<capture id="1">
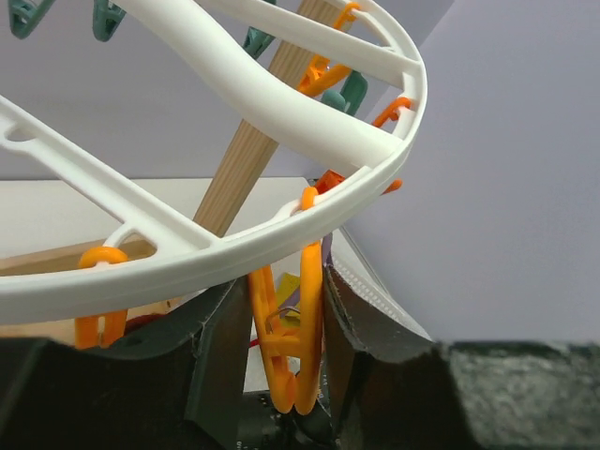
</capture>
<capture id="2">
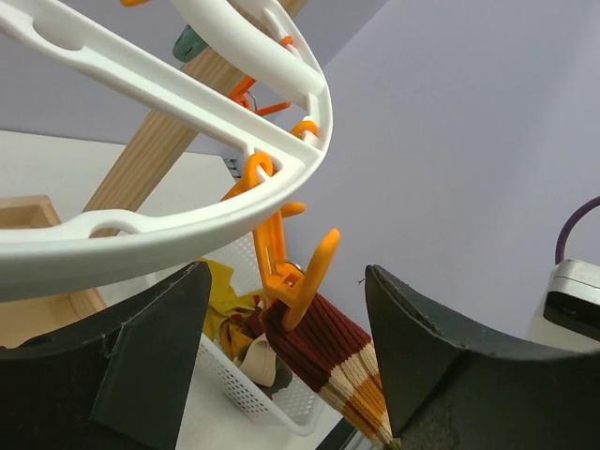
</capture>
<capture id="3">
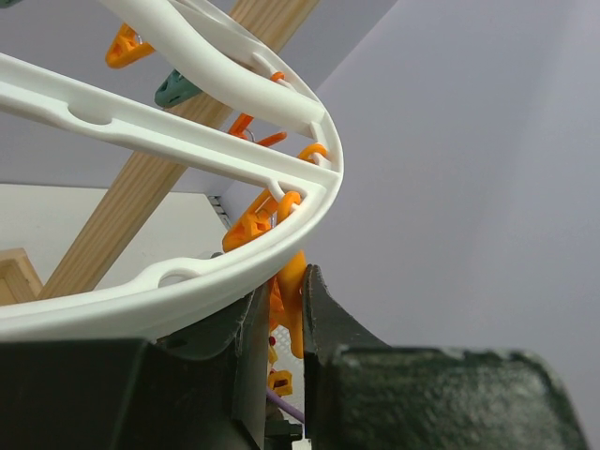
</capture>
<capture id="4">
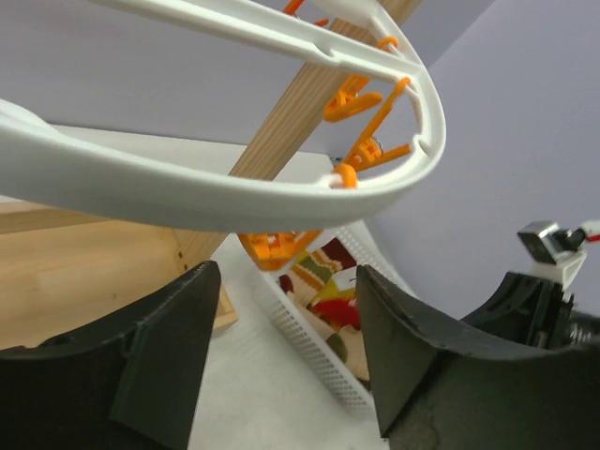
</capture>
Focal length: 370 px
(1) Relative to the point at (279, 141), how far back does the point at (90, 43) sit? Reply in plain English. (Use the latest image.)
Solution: Along the optical axis, the point at (90, 43) lies beyond the point at (279, 141) by 126 millimetres.
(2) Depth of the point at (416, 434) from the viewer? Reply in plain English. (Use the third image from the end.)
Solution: The image puts the point at (416, 434) at a depth of 85 millimetres.
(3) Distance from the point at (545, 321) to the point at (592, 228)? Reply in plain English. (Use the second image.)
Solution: Taking depth into account, the point at (592, 228) and the point at (545, 321) are 553 millimetres apart.
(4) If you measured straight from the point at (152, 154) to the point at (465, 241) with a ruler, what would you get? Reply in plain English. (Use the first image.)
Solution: Between the point at (152, 154) and the point at (465, 241), the distance is 673 millimetres.
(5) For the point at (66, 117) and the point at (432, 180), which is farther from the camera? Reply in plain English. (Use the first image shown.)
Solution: Looking at the point at (66, 117) and the point at (432, 180), the one further back is the point at (432, 180).
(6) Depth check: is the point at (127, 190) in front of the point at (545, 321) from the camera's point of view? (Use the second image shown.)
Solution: no
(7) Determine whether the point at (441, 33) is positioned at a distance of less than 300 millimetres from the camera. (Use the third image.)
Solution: no
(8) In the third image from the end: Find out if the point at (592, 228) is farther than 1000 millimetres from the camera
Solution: no
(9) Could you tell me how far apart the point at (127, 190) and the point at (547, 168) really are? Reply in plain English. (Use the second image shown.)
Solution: The estimated distance from the point at (547, 168) to the point at (127, 190) is 685 millimetres.
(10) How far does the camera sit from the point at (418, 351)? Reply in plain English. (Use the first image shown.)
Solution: The point at (418, 351) sits 66 millimetres from the camera.
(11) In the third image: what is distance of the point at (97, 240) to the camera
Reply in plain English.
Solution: The point at (97, 240) sits 374 millimetres from the camera.
